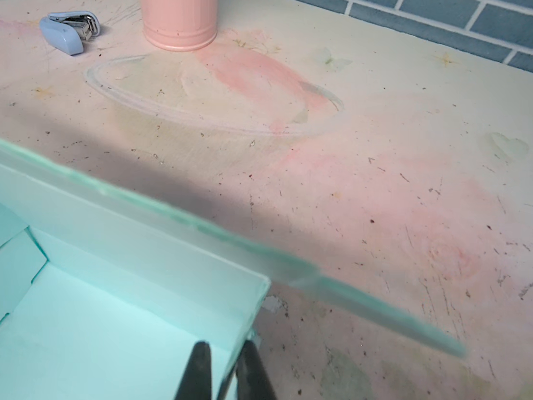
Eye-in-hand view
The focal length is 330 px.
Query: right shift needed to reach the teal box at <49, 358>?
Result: Nope
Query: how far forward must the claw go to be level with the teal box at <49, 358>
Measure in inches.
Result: Depth-wise, along the approach, the teal box at <49, 358> lies in front of the fingers by 2.5 in.
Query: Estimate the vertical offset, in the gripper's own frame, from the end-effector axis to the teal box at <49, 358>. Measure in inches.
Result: The TCP, moving up or down in the end effector's frame to center on the teal box at <49, 358>, needs to go 3.4 in down.
